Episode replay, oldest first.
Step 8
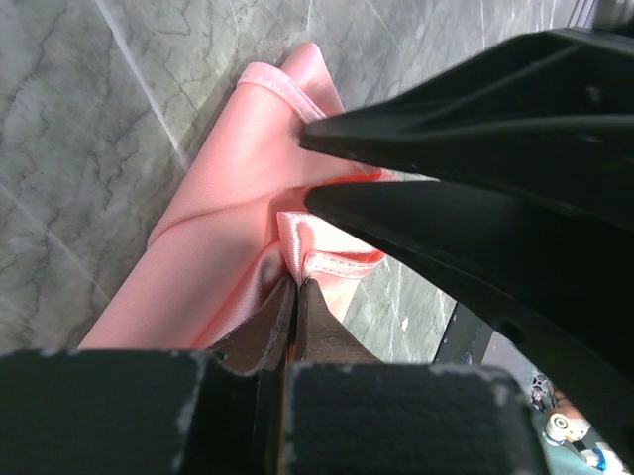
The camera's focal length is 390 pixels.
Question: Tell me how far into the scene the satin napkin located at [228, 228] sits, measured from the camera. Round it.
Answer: about 12 centimetres

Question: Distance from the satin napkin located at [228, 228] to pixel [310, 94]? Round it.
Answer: about 5 centimetres

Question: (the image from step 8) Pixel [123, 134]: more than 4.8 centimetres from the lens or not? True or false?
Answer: true

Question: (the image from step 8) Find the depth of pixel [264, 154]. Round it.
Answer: about 12 centimetres

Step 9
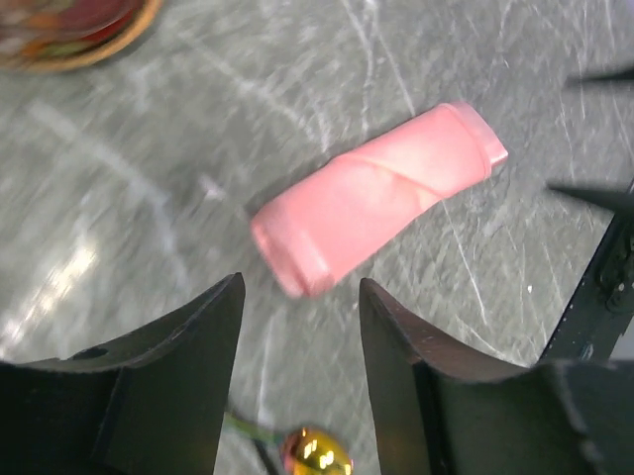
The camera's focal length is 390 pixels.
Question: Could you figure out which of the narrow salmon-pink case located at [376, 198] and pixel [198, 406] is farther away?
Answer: the narrow salmon-pink case located at [376, 198]

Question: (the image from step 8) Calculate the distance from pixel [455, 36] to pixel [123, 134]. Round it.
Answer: about 20 centimetres

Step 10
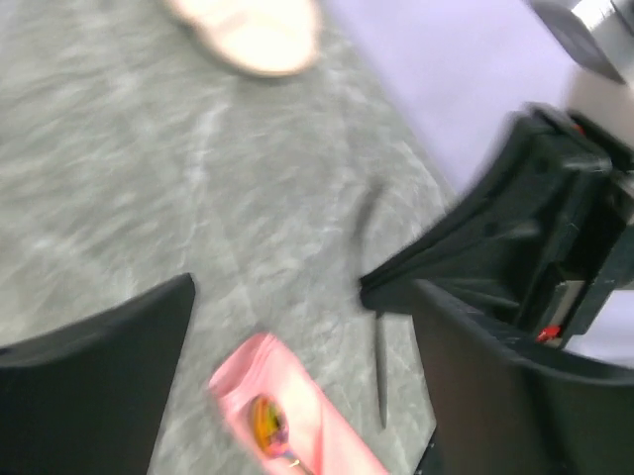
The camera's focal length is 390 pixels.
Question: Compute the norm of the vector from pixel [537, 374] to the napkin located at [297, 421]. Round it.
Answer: about 35 centimetres

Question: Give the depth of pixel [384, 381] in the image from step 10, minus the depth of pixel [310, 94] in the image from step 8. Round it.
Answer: 35 centimetres

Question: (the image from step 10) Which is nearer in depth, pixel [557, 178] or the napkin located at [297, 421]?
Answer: pixel [557, 178]

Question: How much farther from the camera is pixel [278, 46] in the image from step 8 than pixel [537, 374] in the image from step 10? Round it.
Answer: 7 centimetres

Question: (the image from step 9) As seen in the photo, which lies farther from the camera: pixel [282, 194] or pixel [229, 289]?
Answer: pixel [282, 194]

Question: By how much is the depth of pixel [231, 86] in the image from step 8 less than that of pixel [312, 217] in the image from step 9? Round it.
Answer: 17 centimetres

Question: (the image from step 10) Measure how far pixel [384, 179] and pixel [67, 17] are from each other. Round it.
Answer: about 42 centimetres

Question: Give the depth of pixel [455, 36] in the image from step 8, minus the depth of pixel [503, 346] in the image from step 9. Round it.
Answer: -22 centimetres

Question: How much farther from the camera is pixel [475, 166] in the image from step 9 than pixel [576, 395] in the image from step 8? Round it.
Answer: 28 centimetres

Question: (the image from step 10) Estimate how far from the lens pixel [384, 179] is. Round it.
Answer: about 58 centimetres

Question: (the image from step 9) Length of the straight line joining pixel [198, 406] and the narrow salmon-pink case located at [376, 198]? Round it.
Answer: about 26 centimetres

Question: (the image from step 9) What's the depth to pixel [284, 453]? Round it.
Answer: about 32 centimetres

